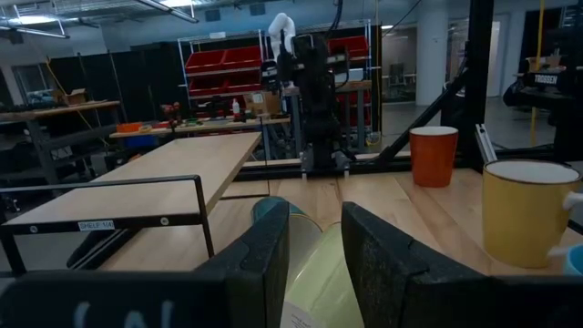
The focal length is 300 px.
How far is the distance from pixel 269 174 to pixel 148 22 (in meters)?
4.74

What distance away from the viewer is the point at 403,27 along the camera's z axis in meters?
4.29

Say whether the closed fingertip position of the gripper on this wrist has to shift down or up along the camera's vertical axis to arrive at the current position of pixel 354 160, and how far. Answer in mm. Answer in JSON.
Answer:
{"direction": "up", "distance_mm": 35}

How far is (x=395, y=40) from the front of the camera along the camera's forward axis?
14.206 ft

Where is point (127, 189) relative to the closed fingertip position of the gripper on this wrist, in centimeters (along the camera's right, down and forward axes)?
(-20.6, 0.8, 23.4)

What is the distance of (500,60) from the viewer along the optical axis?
440.7 cm

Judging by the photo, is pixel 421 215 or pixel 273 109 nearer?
pixel 421 215

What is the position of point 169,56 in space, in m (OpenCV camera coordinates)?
(-1.871, -1.672, 4.429)

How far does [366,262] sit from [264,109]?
3.28 meters

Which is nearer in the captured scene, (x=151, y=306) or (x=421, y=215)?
(x=151, y=306)

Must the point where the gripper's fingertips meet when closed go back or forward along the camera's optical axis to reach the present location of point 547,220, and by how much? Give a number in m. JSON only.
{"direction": "forward", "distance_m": 0.230}

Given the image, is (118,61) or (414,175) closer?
(414,175)

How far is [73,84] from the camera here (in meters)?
4.28

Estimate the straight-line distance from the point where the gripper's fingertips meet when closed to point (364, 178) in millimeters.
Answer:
638

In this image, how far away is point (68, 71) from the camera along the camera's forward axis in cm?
425.1

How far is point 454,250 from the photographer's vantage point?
41.5cm

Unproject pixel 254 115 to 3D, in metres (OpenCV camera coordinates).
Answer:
(-0.442, -0.581, 3.337)

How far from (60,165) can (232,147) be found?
3634 millimetres

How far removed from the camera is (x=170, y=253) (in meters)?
0.48

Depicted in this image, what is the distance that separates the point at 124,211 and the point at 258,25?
479.0cm

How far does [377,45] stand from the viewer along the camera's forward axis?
3.79 metres

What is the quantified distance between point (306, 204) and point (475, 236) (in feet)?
0.98

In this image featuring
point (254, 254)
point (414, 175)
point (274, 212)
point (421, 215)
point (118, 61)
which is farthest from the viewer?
point (118, 61)

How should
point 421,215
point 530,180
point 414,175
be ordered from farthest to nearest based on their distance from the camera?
1. point 414,175
2. point 421,215
3. point 530,180

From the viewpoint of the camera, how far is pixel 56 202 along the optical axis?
1.060 ft

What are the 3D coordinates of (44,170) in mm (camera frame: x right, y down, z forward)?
(-2576, 42, 3011)

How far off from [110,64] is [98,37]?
1.594 ft
